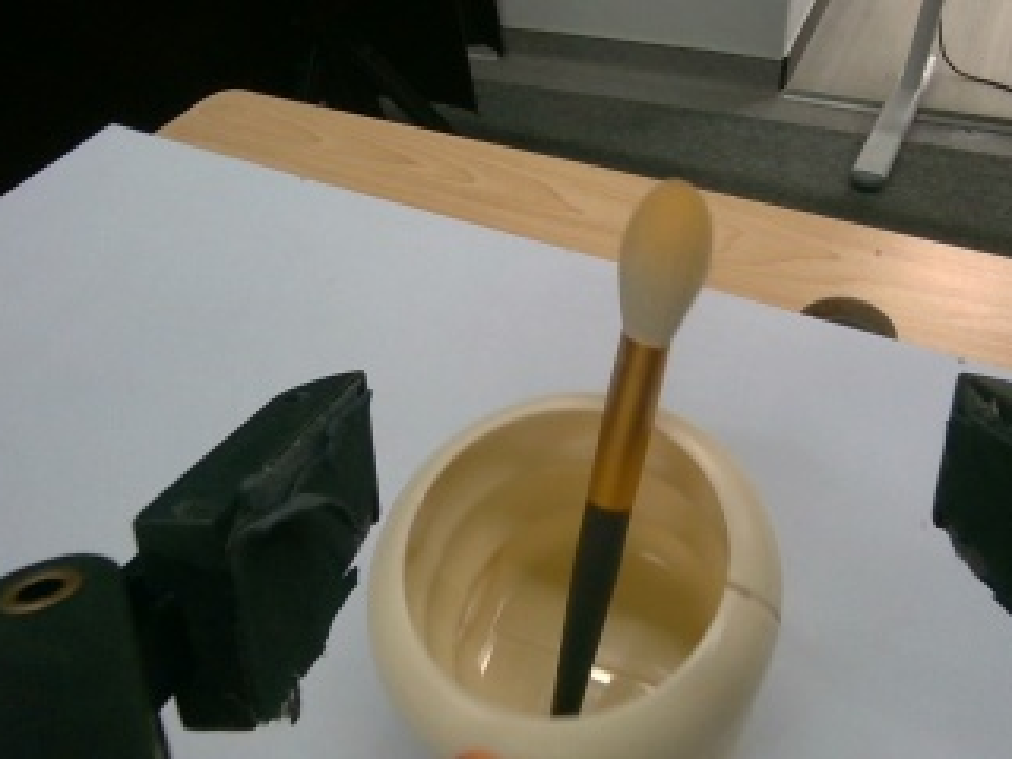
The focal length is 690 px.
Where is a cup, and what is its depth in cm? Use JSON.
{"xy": [475, 539], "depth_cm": 21.4}
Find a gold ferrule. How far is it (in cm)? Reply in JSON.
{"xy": [640, 362], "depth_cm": 15.6}
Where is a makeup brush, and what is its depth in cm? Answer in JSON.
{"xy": [668, 235], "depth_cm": 14.2}
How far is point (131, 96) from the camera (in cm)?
105.4
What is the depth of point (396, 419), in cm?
31.8
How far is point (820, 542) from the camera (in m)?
0.260
